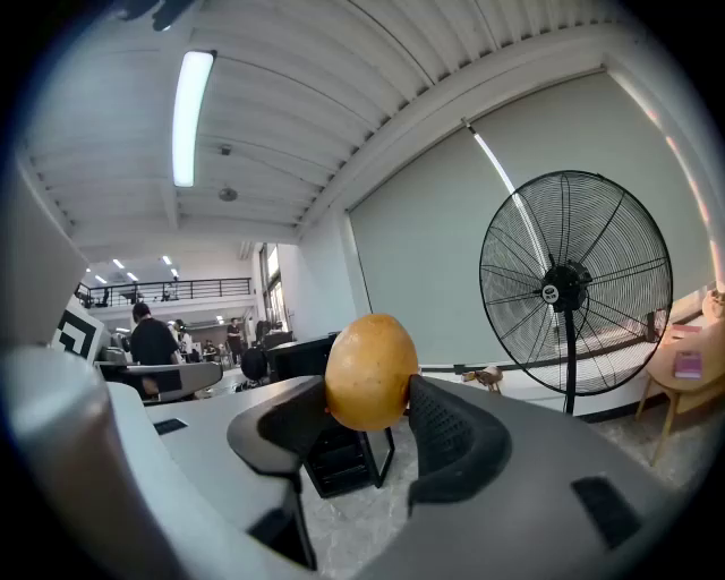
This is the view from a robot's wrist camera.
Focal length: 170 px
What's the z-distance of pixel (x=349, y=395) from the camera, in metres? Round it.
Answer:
0.09 metres
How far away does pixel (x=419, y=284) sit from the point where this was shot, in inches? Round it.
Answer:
67 inches
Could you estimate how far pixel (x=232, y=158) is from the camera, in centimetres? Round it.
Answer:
128 centimetres
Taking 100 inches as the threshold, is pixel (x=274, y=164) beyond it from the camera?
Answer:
no
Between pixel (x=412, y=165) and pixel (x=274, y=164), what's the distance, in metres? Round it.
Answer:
1.60 metres
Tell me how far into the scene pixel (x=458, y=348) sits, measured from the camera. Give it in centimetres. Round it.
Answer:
146 centimetres
